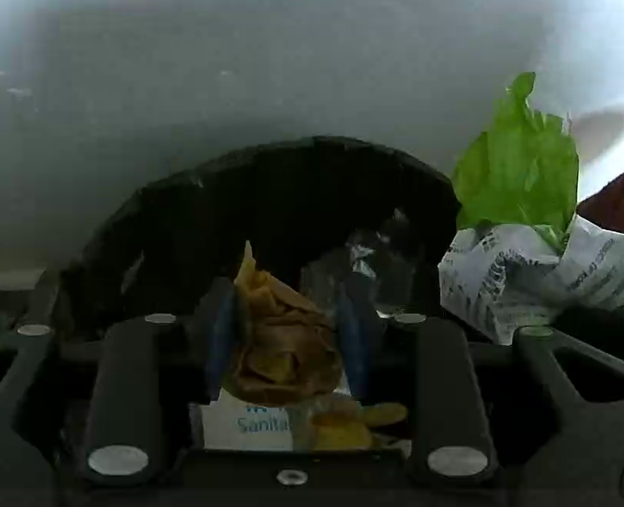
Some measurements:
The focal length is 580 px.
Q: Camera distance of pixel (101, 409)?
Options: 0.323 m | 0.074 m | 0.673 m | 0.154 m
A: 0.074 m
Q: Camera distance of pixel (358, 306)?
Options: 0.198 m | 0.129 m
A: 0.129 m
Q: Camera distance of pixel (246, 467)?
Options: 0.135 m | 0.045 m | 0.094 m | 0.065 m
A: 0.065 m
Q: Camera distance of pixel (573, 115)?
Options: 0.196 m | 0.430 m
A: 0.430 m
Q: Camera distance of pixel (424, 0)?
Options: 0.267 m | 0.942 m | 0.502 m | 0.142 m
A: 0.267 m
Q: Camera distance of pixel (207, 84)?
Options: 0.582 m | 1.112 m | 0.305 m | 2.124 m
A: 0.305 m
